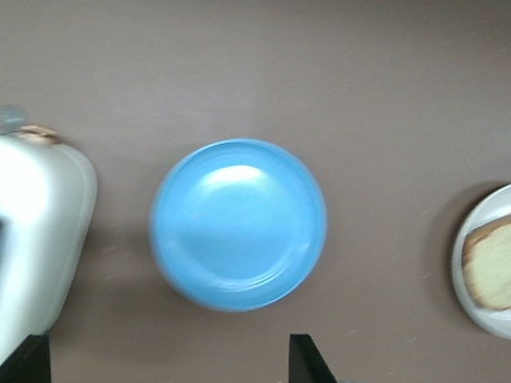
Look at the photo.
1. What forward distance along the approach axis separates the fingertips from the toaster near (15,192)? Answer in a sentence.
The remaining forward travel before the fingers are even with the toaster near (15,192) is 6.2 inches.
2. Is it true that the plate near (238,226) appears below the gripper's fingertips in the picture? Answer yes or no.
No.
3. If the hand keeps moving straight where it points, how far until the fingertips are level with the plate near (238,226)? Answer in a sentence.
In the gripper's forward direction, the gap from the tips to the plate near (238,226) measures 12.7 inches.
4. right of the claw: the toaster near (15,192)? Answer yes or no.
No
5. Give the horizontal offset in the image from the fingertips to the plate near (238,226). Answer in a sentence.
The side offset from the fingertips to the plate near (238,226) works out to 2.4 inches right.
